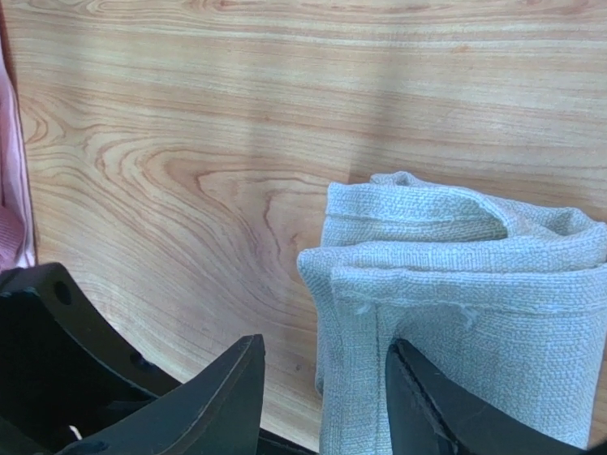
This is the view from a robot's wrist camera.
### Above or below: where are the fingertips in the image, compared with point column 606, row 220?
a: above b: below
b

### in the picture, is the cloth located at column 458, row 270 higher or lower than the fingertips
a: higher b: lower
a

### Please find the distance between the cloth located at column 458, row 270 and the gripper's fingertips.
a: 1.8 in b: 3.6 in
a

